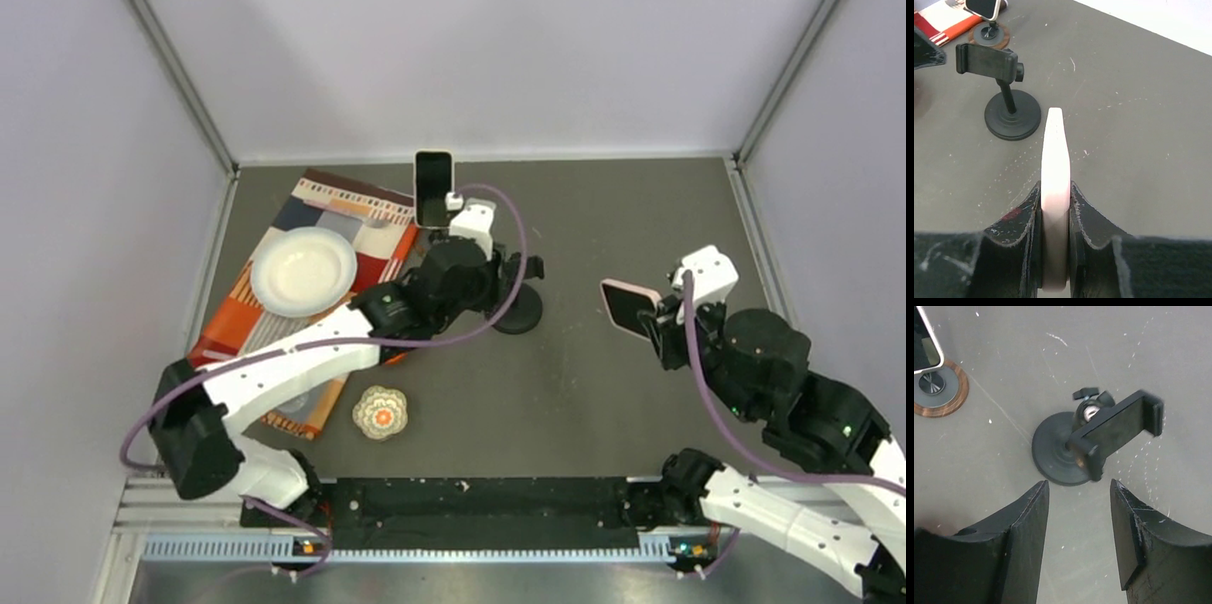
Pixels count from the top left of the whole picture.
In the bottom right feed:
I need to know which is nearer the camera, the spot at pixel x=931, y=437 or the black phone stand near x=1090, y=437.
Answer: Of the black phone stand near x=1090, y=437 and the spot at pixel x=931, y=437, the one nearer the lens is the black phone stand near x=1090, y=437.
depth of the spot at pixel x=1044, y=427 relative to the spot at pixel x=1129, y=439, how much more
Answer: Relative to the spot at pixel x=1129, y=439, the spot at pixel x=1044, y=427 is further back by 17.2 cm.
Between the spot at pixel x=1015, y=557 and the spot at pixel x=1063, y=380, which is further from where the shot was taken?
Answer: Between the spot at pixel x=1063, y=380 and the spot at pixel x=1015, y=557, the object deeper in the scene is the spot at pixel x=1063, y=380.
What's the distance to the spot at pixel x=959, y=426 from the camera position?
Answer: Looking through the camera, the spot at pixel x=959, y=426 is about 36.2 cm away.
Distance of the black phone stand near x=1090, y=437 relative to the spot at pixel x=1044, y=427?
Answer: The real-world distance between the spot at pixel x=1044, y=427 and the black phone stand near x=1090, y=437 is approximately 20.2 cm.
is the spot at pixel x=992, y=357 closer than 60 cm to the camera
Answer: Yes
